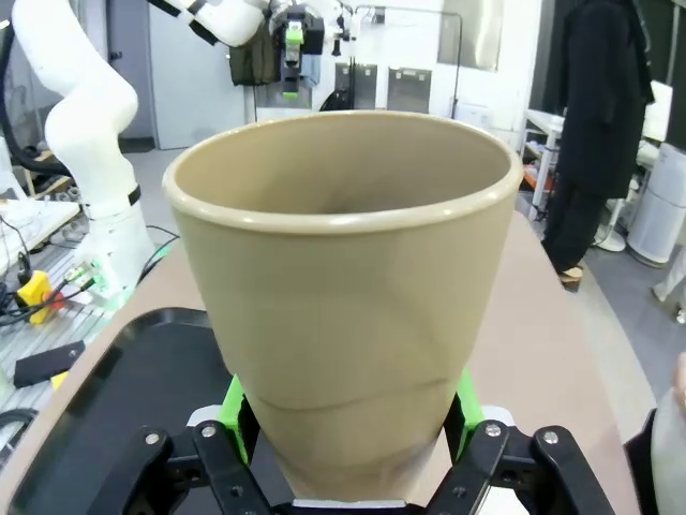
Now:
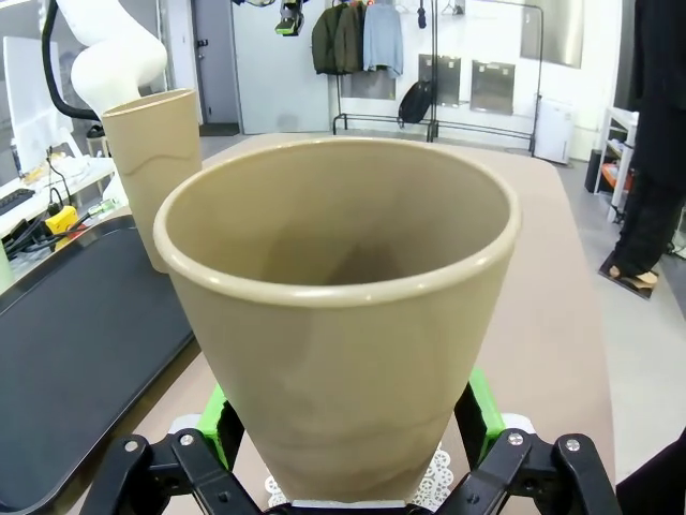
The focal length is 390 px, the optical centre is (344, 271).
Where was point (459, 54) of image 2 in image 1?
[375, 61]
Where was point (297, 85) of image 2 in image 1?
[213, 97]
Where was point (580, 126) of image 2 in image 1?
[495, 126]
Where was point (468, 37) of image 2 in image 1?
[386, 44]
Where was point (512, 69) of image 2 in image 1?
[429, 74]
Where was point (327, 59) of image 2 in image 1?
[245, 70]
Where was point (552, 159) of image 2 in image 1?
hidden
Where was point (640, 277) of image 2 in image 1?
[566, 272]
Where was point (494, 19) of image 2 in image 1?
[412, 27]
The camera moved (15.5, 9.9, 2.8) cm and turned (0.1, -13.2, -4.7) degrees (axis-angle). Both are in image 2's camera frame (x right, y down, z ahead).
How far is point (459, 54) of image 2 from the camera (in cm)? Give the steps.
Same point in image 1: (375, 61)
Lens distortion: too large to triangulate
Depth ≈ 320.1 cm
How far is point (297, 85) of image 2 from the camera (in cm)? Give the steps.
Same point in image 1: (213, 97)
Lens distortion: too large to triangulate
Depth ≈ 380.4 cm
